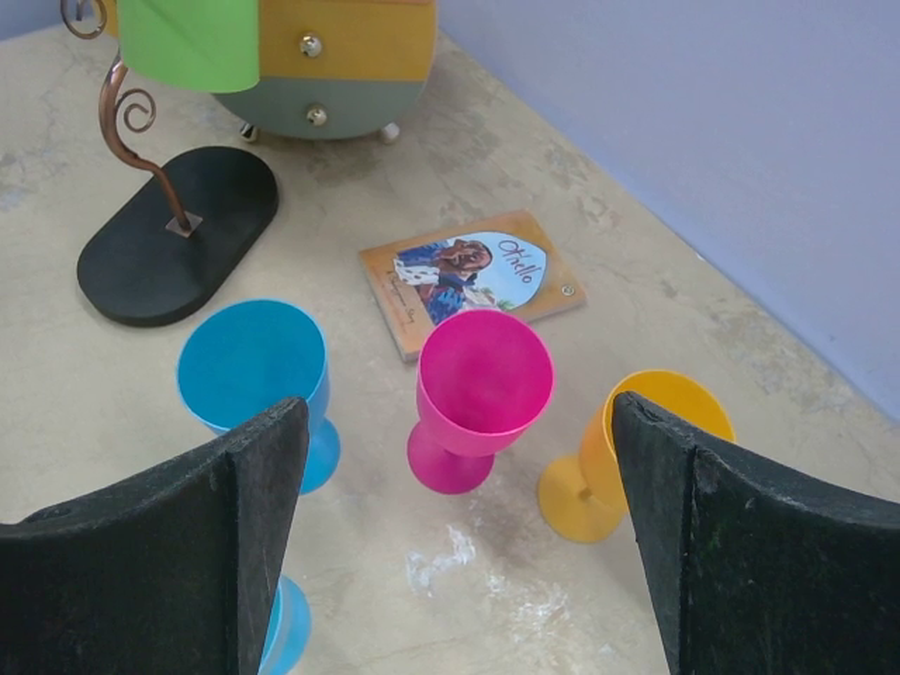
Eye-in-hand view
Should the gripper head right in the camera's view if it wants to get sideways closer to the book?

Yes.

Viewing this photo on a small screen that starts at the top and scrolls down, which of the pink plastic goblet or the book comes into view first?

The book.

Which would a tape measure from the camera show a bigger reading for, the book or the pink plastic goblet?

The book.

